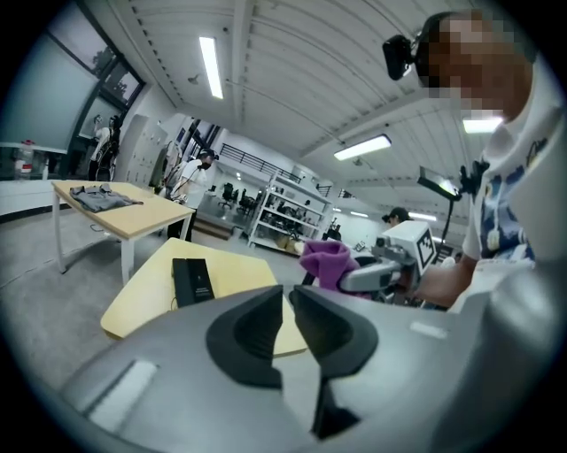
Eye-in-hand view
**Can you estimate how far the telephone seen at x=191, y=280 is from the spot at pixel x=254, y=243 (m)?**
My estimate is 2.82 m.

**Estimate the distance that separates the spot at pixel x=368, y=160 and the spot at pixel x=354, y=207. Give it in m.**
Looks like 2.06 m.

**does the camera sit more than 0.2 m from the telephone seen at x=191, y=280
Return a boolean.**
true

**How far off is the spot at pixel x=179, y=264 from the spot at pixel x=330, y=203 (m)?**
Straight line: 3.60 m.

